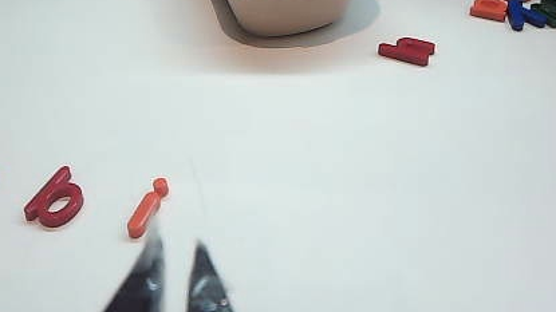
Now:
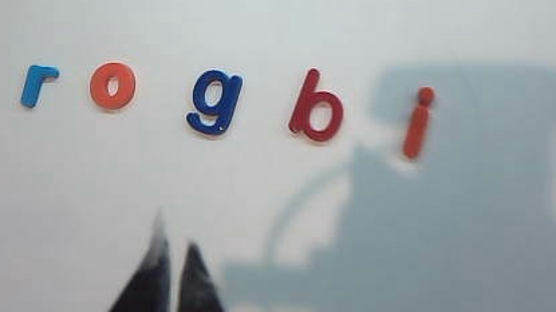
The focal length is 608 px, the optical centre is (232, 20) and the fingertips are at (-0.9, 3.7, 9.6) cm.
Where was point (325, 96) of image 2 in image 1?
[69, 186]
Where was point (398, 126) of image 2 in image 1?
[130, 211]
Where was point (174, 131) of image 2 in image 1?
out of view
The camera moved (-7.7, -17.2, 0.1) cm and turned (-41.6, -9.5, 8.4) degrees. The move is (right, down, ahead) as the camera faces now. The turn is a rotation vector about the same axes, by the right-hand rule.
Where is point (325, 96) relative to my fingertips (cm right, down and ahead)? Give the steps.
Same point in image 1: (69, 186)
Lens distortion: small
Without the rotation = (69, 186) rotated by (41.6, 9.5, -8.4) degrees = (163, -262)
Parallax in y = -262 - 96 = -358 px
Pixels from centre = -262 - 20 = -282 px
Depth = (focal length * move down - pixels from centre * move ahead) / parallax = (608 * (-17.2) - (-282) * 0.1) / (-358) = (-10457.6 - (-28.2)) / (-358) = -10429.4 / (-358) = 29.1 cm
Right of the camera = (x - centre x) * depth / focal length = (325 - 232) * 29.1 / 608 = 4.5 cm
Down from the camera = (y - centre y) * depth / focal length = (96 - 20) * 29.1 / 608 = 3.6 cm
Offset = (right, down, depth) - fingertips = (4.5, 3.6, 29.1) - (-0.9, 3.7, 9.6) = (5.4, -0.1, 19.5) cm
Would closing now pinch that exact spot? no
